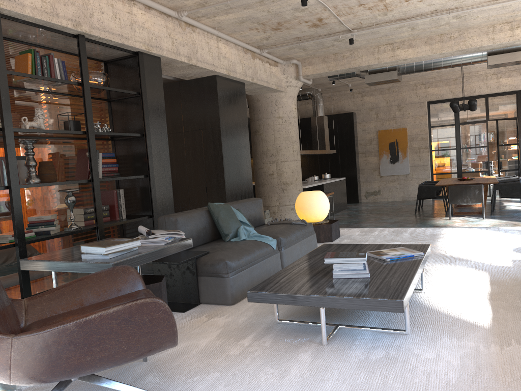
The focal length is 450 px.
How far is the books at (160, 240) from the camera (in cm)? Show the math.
Opposite edges: (139, 240), (176, 237)
Real span ≈ 26.5 cm
Span in the image = sqrt((176 - 139)^2 + (240 - 237)^2) = 37 px
Depth = focal length * real span / span in the image = 450 * 26.5 / 37 = 322.3 cm
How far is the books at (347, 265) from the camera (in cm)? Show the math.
Opposite edges: (324, 263), (366, 261)
Real span ≈ 27.7 cm
Span in the image = sqrt((366 - 324)^2 + (263 - 261)^2) = 42 px
Depth = focal length * real span / span in the image = 450 * 27.7 / 42 = 296.8 cm
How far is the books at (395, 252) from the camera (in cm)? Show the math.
Opposite edges: (366, 252), (423, 254)
Real span ≈ 41.9 cm
Span in the image = sqrt((423 - 366)^2 + (254 - 252)^2) = 57 px
Depth = focal length * real span / span in the image = 450 * 41.9 / 57 = 330.8 cm
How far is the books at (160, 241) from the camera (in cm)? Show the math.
Opposite edges: (139, 240), (181, 237)
Real span ≈ 30.0 cm
Span in the image = sqrt((181 - 139)^2 + (240 - 237)^2) = 42 px
Depth = focal length * real span / span in the image = 450 * 30.0 / 42 = 321.4 cm
